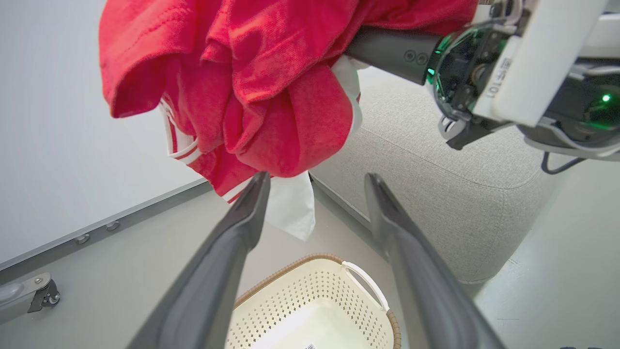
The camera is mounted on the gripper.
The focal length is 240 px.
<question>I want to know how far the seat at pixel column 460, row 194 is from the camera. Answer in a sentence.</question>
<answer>The camera is separated from the seat at pixel column 460, row 194 by 40.6 centimeters.</answer>
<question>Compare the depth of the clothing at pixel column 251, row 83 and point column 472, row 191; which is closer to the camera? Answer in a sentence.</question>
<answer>The clothing at pixel column 251, row 83 and point column 472, row 191 differ in depth, and the closer of them is the clothing at pixel column 251, row 83.</answer>
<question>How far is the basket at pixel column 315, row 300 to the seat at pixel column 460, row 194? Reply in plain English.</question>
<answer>Straight-line distance, the basket at pixel column 315, row 300 to the seat at pixel column 460, row 194: 38.7 centimeters.</answer>
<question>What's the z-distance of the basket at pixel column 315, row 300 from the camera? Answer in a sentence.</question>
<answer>In camera coordinates, the basket at pixel column 315, row 300 has a depth of 54.1 centimeters.</answer>
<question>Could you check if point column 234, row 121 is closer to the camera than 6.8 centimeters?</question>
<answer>no</answer>
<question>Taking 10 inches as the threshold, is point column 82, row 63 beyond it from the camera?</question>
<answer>yes</answer>
